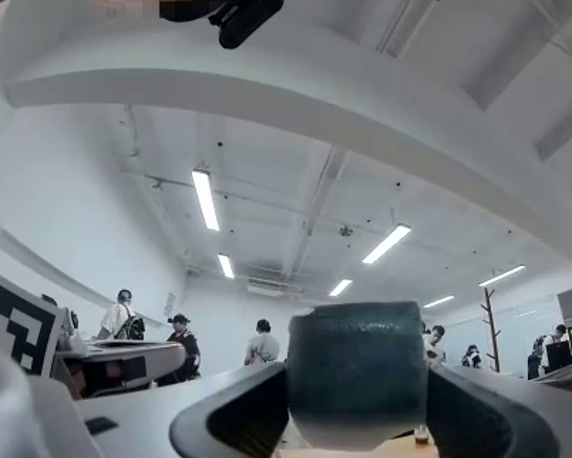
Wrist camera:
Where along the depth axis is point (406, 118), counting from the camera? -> It's roughly 1.04 m from the lens.
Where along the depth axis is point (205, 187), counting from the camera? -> It's roughly 2.74 m from the lens.
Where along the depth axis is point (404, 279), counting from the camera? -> It's roughly 5.50 m from the lens.
